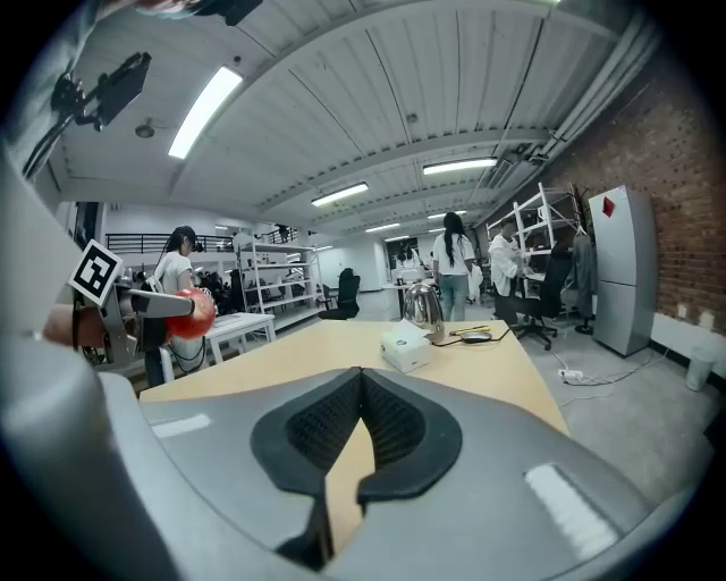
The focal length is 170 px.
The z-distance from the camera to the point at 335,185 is 311.1 cm.
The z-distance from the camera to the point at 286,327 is 352.9 cm.
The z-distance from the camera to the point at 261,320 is 126.3 cm.
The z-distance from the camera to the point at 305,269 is 460.4 cm.
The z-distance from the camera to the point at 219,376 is 43.8 cm.
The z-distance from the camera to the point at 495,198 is 382.9 cm.
